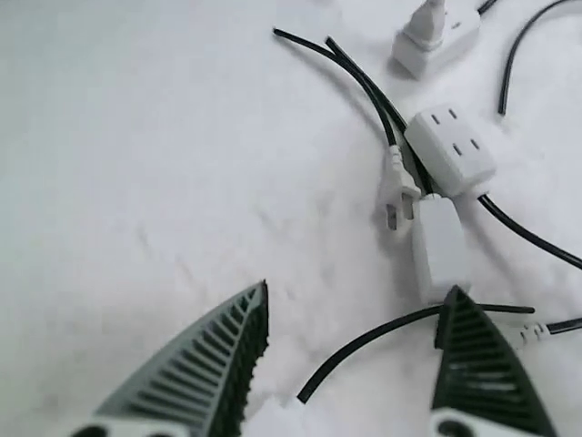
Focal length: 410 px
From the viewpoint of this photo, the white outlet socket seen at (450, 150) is 0.202 m away.
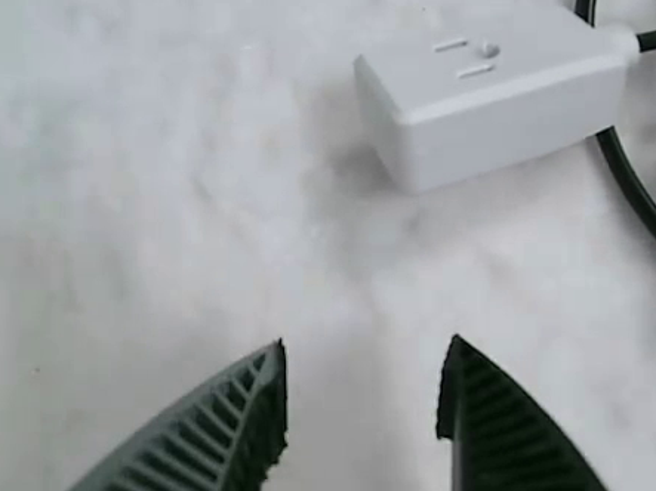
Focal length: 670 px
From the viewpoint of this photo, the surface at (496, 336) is 0.133 m away.
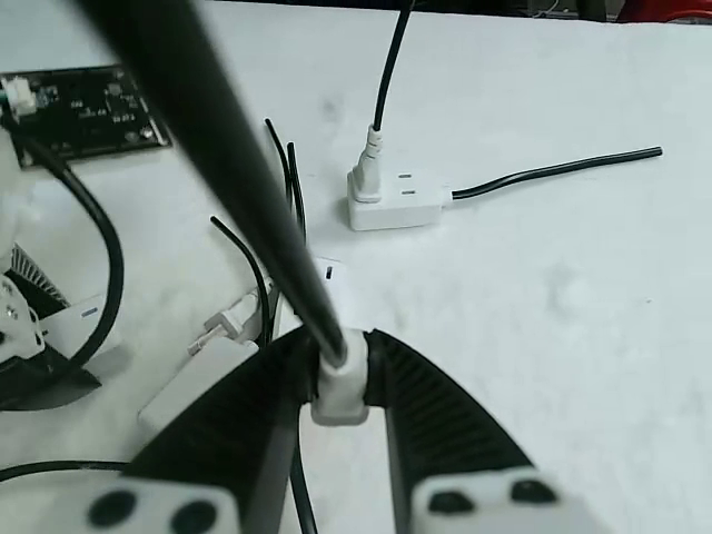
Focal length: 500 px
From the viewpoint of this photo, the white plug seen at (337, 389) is 0.123 m away.
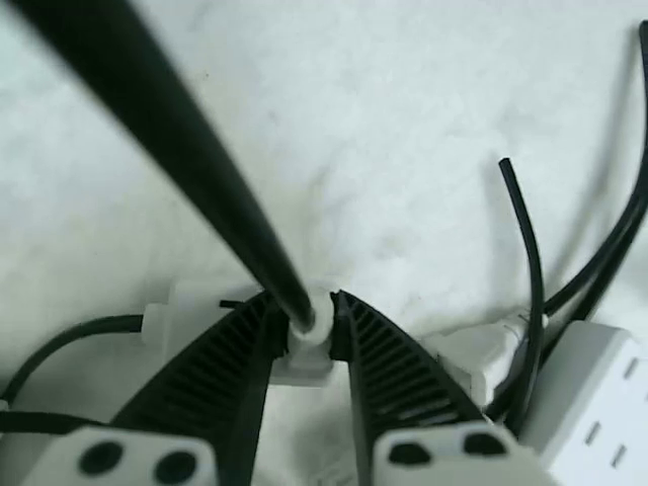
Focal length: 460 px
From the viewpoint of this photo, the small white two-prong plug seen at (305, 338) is 0.120 m away.
